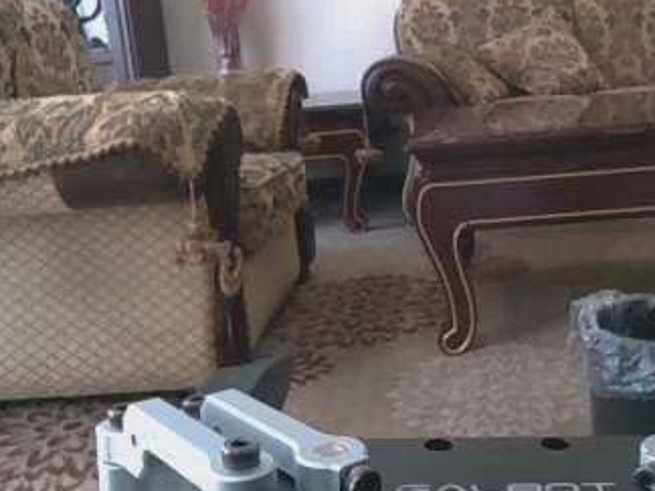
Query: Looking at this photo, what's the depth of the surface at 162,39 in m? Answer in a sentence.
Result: Along the camera's viewing axis, the surface at 162,39 is 3.9 metres out.
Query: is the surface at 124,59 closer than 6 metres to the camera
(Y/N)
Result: Y
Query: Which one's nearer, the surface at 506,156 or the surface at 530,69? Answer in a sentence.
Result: When the surface at 506,156 and the surface at 530,69 are compared by distance to the camera, the closer is the surface at 506,156.
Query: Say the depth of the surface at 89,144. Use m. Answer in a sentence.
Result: The surface at 89,144 is at a depth of 1.5 metres.
